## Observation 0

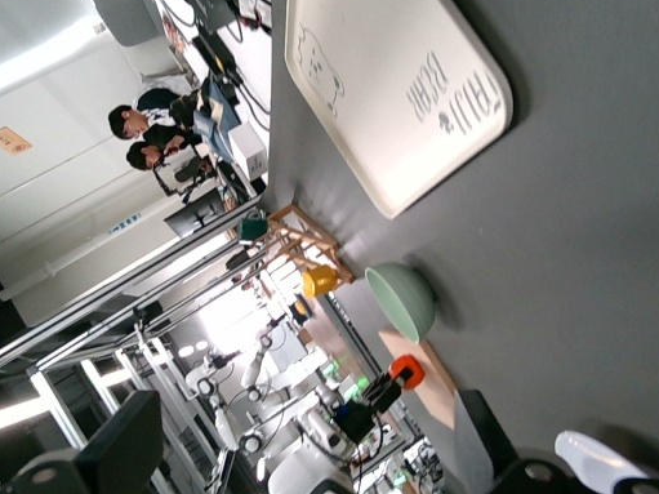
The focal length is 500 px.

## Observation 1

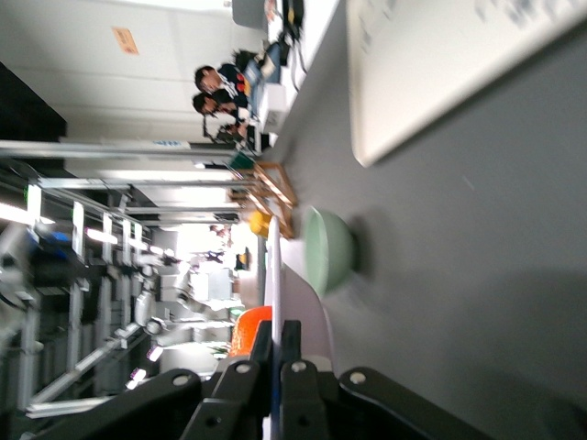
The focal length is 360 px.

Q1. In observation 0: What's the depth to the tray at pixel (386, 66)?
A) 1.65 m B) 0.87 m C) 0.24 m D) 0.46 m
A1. D)

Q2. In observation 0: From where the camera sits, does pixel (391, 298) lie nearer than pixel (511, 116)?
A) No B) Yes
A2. A)

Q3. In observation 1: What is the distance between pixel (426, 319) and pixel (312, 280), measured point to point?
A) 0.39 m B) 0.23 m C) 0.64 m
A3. B)

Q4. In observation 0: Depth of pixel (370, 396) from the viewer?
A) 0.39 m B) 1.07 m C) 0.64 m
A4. B)

